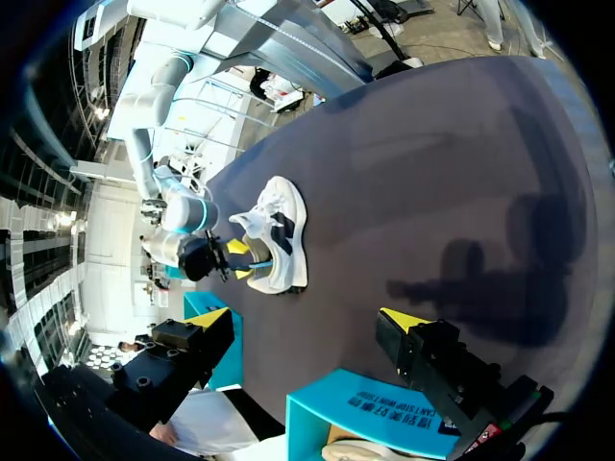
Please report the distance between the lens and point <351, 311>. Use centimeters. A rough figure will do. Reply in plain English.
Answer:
36 centimetres, roughly.
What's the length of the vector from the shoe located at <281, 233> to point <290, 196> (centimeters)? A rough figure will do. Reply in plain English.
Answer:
Close to 8 centimetres.
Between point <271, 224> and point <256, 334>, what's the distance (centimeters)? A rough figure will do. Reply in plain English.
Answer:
I'd say 38 centimetres.
